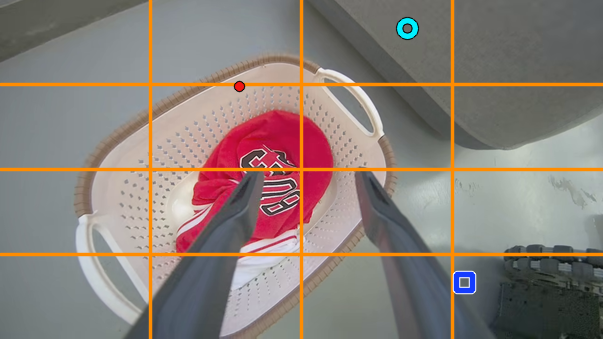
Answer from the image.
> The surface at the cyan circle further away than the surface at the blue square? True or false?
False
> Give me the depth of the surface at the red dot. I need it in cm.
Maybe 28.5 cm.
